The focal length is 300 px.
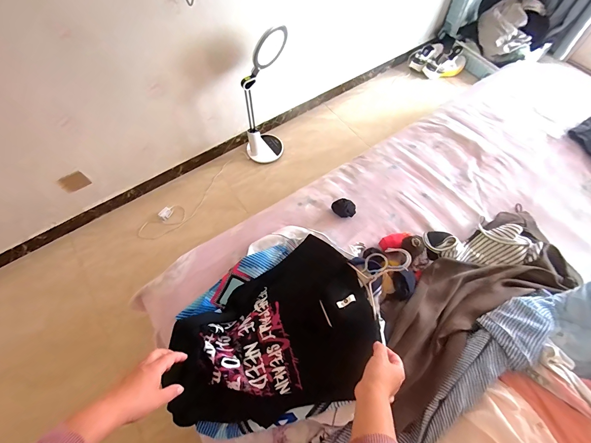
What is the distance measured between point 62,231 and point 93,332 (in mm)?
491

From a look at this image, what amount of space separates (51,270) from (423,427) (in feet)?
4.956

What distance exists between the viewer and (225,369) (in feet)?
2.209

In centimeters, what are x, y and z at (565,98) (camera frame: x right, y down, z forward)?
(109.4, -49.9, 120.2)

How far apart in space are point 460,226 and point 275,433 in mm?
750

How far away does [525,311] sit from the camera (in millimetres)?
652

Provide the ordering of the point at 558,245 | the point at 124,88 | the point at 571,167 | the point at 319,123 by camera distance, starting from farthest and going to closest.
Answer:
the point at 319,123
the point at 124,88
the point at 571,167
the point at 558,245

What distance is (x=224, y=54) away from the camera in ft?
4.062

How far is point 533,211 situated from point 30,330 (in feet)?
6.244

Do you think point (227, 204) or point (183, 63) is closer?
point (183, 63)

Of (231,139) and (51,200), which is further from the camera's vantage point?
(231,139)

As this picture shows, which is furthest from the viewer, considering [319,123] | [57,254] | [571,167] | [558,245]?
[319,123]

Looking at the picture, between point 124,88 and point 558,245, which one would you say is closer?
point 558,245

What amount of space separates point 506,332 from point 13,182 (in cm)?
158.7

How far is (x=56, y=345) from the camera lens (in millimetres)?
1232

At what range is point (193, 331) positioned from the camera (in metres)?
0.735

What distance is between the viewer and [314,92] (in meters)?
1.679

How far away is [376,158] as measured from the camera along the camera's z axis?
41.35 inches

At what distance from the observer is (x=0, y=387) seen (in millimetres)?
1145

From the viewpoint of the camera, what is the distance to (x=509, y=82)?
1.242m

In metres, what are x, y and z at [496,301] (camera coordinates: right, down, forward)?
(0.479, 0.190, 0.706)

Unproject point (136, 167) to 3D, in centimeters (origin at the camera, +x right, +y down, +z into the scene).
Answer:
(-74.6, -25.2, 139.4)

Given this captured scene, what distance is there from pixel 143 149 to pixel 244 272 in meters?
0.900
